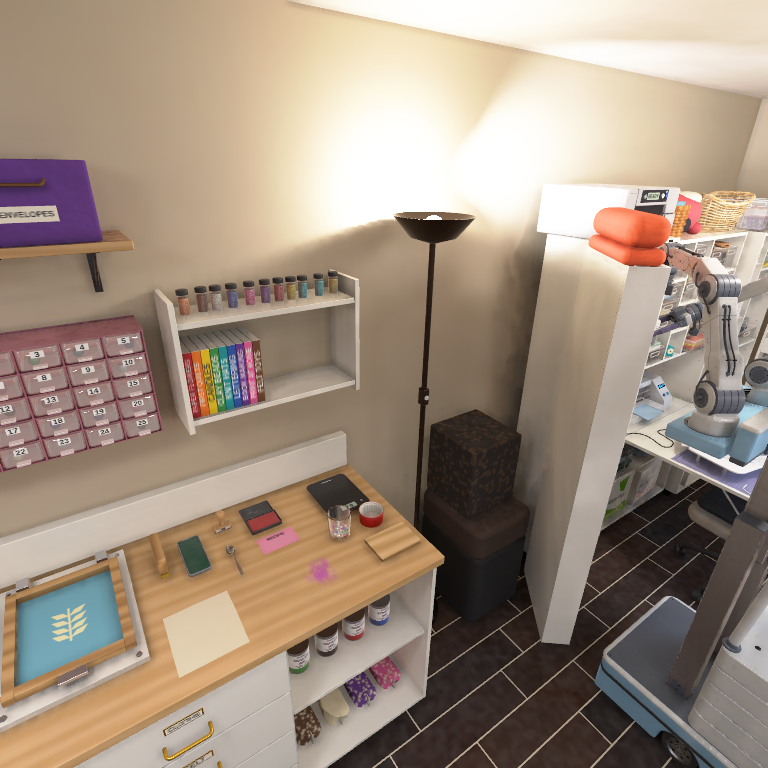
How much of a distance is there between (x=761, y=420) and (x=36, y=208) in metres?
1.917

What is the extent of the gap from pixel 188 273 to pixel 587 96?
1.878m

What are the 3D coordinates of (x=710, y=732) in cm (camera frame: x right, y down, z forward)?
(112.5, 120.1, 163.3)

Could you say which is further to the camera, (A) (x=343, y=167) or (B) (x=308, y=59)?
(A) (x=343, y=167)

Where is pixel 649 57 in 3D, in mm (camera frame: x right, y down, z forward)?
(1066, -1311, 1902)

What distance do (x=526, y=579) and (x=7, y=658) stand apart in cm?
215.0

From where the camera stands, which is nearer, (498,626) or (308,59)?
(308,59)

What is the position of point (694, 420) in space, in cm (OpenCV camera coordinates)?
(95.3, 11.2, 145.5)

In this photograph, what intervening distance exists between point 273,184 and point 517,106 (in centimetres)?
108.9

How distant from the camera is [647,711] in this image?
1809 millimetres

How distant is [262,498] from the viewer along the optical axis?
5.921 ft

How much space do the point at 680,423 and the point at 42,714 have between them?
1885 mm

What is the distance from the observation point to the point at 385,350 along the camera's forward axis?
6.436 ft

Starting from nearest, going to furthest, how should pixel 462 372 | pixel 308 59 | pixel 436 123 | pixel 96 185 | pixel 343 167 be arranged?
pixel 96 185 → pixel 308 59 → pixel 343 167 → pixel 436 123 → pixel 462 372

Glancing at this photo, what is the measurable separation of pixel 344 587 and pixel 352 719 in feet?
2.447

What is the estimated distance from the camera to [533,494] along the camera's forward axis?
8.190 ft

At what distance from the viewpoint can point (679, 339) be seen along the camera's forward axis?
99.57 inches

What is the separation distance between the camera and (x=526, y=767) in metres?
1.760

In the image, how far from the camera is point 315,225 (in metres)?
1.593

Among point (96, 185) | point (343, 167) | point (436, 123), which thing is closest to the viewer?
point (96, 185)

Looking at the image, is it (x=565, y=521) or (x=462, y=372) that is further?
(x=462, y=372)

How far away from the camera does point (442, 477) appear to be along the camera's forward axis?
223.7cm

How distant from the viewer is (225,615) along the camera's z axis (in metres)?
1.338
